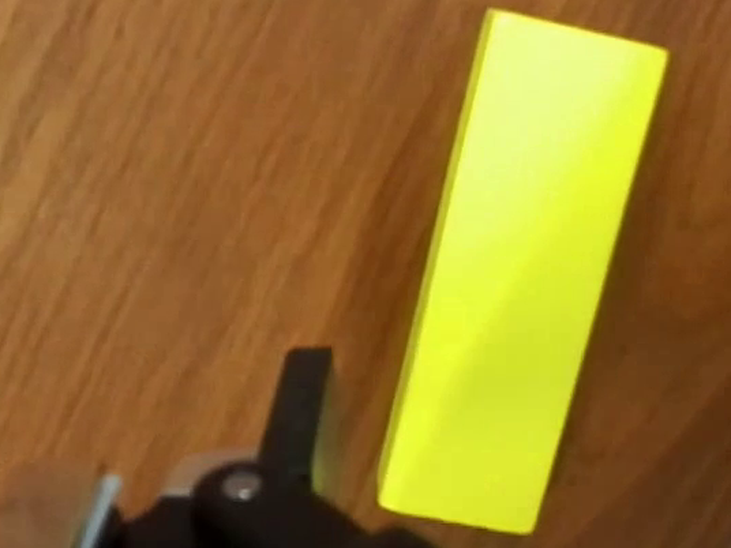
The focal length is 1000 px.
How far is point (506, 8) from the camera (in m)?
0.174
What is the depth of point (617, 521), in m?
0.203
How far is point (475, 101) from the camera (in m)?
0.162
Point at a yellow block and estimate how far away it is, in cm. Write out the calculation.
Position in the image: (565, 81)
Edges: (455, 520), (578, 28)
Size in pixels = √((578 − 455)² + (520 − 28)²) = 507 px
Real size ≈ 8.9 cm
Distance from the camera = focal length × real size / size in pixels = 1000 × 8.9 / 507 = 17.6 cm
